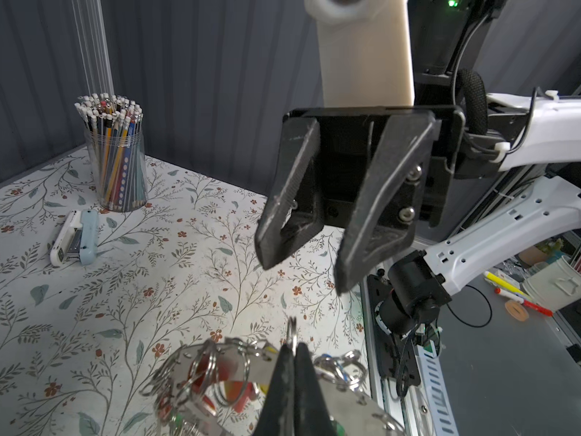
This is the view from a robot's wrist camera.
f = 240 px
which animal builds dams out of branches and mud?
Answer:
a beaver
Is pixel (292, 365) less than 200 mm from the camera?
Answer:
yes
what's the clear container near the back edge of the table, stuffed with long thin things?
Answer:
a cup of pencils
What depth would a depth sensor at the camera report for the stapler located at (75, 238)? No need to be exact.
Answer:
approximately 392 mm
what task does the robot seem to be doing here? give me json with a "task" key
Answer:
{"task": "handling a see-through, shiny item on the table with the grippers, though the exact goal isn't clear"}
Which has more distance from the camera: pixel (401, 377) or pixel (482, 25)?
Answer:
pixel (401, 377)
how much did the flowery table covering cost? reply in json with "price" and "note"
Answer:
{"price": null, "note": "can't tell the cost from a photo"}
